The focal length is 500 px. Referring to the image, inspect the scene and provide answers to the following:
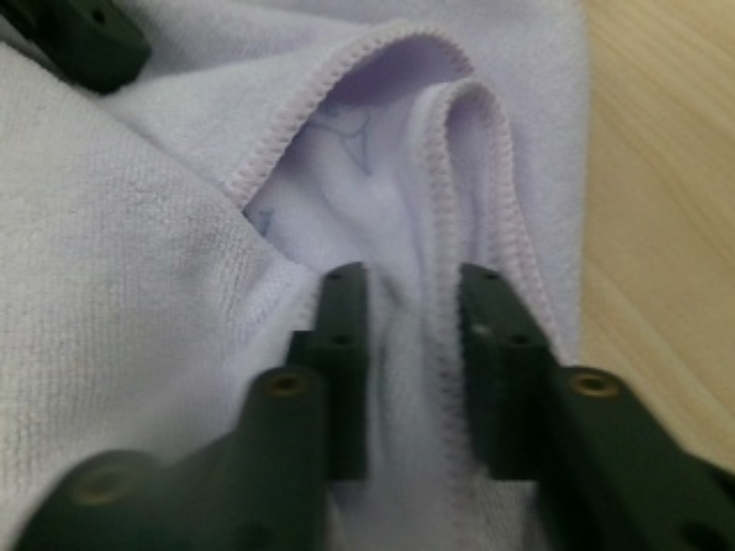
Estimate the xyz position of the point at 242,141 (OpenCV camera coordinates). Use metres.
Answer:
(-0.028, -0.030, 0.110)

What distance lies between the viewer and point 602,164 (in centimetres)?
14.9

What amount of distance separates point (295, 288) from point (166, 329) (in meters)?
0.025

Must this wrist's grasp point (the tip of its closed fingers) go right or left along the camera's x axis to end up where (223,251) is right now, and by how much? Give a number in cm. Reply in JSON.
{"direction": "left", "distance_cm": 3.7}

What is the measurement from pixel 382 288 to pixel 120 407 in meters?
0.051

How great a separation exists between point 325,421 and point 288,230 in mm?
60

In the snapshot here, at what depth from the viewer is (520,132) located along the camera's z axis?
0.125 meters

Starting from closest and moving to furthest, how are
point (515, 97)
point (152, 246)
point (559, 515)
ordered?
point (559, 515) < point (152, 246) < point (515, 97)

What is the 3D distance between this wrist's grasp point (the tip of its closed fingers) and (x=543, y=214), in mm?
39

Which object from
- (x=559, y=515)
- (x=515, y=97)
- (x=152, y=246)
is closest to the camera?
(x=559, y=515)

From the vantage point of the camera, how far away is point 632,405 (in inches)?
2.54

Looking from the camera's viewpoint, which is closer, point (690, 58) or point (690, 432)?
point (690, 432)

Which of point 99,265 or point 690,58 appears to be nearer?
point 99,265

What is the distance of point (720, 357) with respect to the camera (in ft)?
0.396

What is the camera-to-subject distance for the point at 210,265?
0.321 ft

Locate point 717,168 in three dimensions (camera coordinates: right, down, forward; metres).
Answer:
(0.101, -0.031, 0.144)

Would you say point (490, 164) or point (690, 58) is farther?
point (690, 58)

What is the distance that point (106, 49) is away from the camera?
138 millimetres

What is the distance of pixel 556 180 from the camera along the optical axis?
0.119 m

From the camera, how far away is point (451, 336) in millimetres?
89

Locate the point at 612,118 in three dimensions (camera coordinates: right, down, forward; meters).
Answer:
(0.077, -0.049, 0.156)

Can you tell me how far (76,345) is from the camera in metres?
0.082

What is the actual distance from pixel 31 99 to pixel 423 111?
3.07 inches

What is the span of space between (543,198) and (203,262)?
78mm

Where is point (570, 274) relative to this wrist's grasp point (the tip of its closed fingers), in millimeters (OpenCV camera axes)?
(38, -7, 2)

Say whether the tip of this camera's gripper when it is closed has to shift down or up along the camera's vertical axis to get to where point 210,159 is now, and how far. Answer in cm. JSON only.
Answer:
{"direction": "up", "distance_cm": 3.3}
